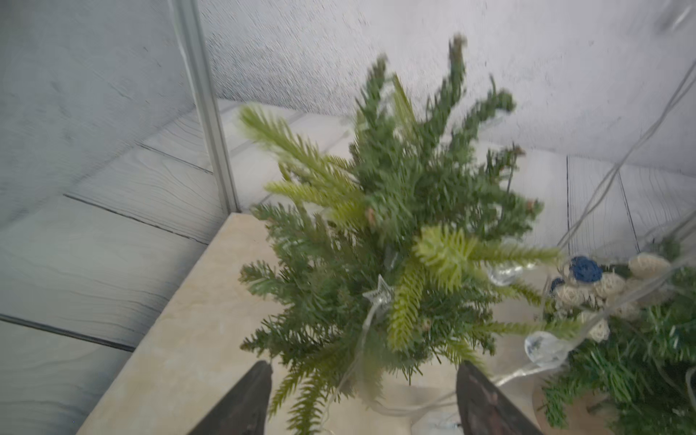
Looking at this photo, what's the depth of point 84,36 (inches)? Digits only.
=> 11.5
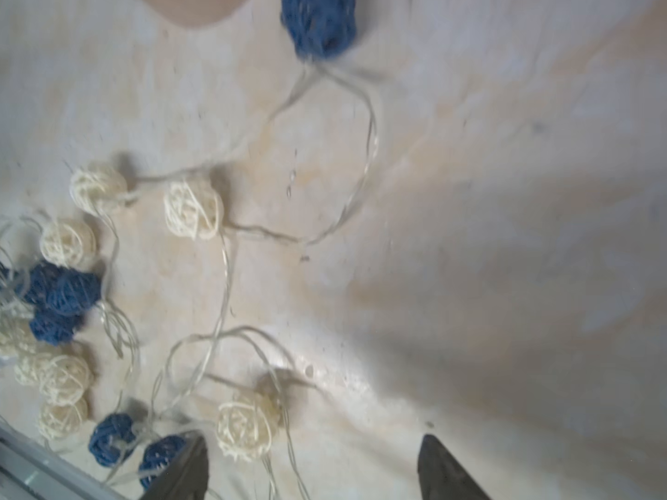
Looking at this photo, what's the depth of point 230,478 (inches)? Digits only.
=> 6.5
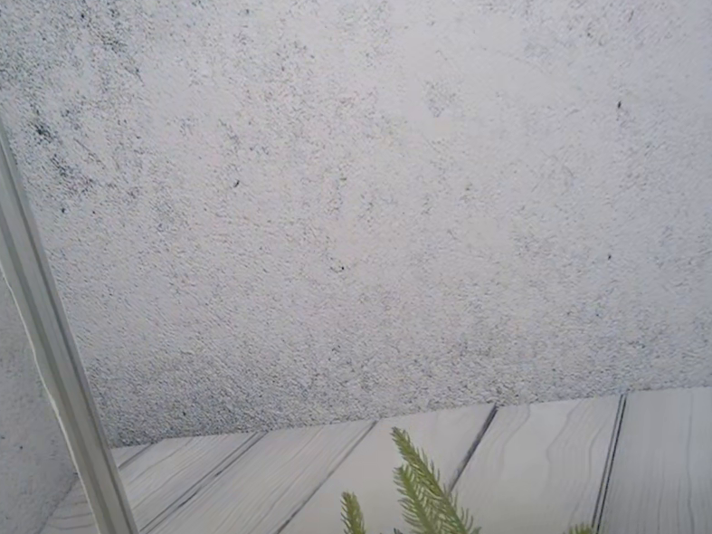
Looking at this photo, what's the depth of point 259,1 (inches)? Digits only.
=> 20.7
